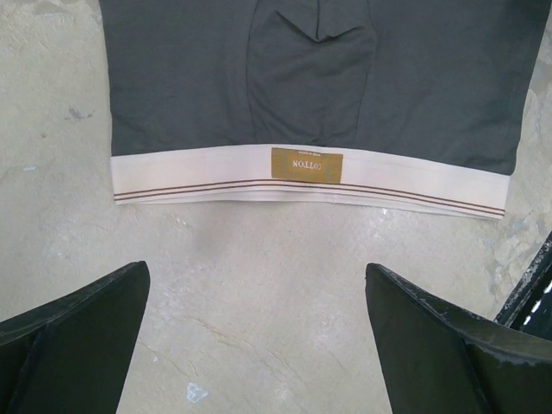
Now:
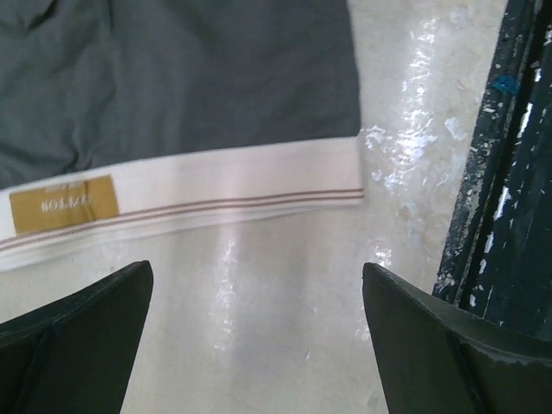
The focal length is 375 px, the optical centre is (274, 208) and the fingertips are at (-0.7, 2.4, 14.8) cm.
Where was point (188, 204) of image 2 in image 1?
[387, 189]
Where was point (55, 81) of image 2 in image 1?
[322, 81]
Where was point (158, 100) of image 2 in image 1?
[388, 114]
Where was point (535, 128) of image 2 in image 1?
out of view
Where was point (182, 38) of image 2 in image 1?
[416, 83]
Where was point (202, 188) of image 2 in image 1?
[400, 181]
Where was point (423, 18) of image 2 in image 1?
[543, 155]
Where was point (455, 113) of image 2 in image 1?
[543, 217]
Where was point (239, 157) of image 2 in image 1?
[431, 167]
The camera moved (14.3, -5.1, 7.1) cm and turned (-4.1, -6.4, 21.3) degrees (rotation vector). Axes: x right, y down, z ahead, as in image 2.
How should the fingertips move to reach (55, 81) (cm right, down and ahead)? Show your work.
Match in image 1: (322, 81)
Lens distortion: small
With the camera's turn undone = (322, 81) rotated by (4.1, 6.4, -21.3) degrees = (309, 32)
Parallax in x = 309 - 55 = 254 px
Pixels from centre = 309 - 274 = 35 px
Depth = (focal length * move right - pixels from centre * move ahead) / parallax = (375 * 14.3 - 35 * 7.1) / 254 = (5362.5 - 248.5) / 254 = 5114 / 254 = 20.1 cm
Right of the camera = (x - centre x) * depth / focal length = (55 - 274) * 20.1 / 375 = -11.7 cm
Down from the camera = (y - centre y) * depth / focal length = (81 - 208) * 20.1 / 375 = -6.8 cm
Offset = (right, down, depth) - fingertips = (-11.7, -6.8, 20.1) - (-0.7, 2.4, 14.8) = (-11.0, -9.2, 5.3) cm
Would the fingertips close on that exact spot? no
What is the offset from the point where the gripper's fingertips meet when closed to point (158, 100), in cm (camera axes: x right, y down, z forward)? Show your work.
Match in image 1: (388, 114)
Lens distortion: small
With the camera's turn undone = (388, 114) rotated by (4.1, 6.4, -21.3) degrees = (388, 36)
Parallax in x = 388 - 158 = 230 px
Pixels from centre = 388 - 274 = 114 px
Depth = (focal length * move right - pixels from centre * move ahead) / parallax = (375 * 14.3 - 114 * 7.1) / 230 = (5362.5 - 809.4) / 230 = 4553.1 / 230 = 19.8 cm
Right of the camera = (x - centre x) * depth / focal length = (158 - 274) * 19.8 / 375 = -6.1 cm
Down from the camera = (y - centre y) * depth / focal length = (100 - 208) * 19.8 / 375 = -5.7 cm
Offset = (right, down, depth) - fingertips = (-6.1, -5.7, 19.8) - (-0.7, 2.4, 14.8) = (-5.4, -8.1, 5.0) cm
Would the fingertips close on that exact spot? no
